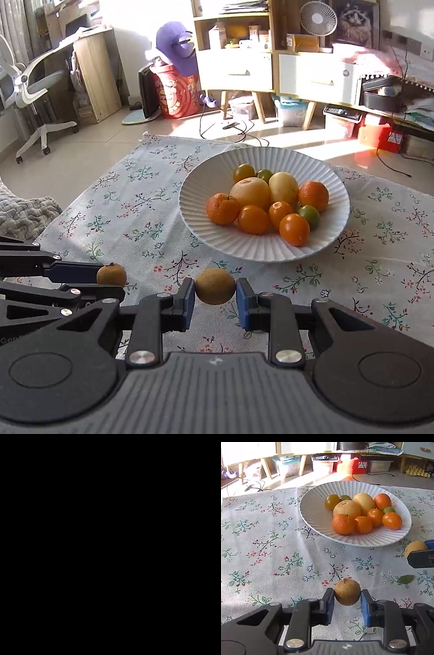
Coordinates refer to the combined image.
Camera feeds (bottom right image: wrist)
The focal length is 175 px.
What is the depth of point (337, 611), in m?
0.219
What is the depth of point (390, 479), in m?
1.269
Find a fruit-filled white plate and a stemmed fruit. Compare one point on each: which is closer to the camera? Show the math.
Fruit-filled white plate: pixel (315, 523), depth ≈ 28.1 cm
Stemmed fruit: pixel (347, 591), depth ≈ 14.6 cm
Comparison: 14.6 < 28.1
Closer to the camera: stemmed fruit
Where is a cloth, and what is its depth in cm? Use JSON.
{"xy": [258, 544], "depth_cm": 27.5}
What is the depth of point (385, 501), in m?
0.327
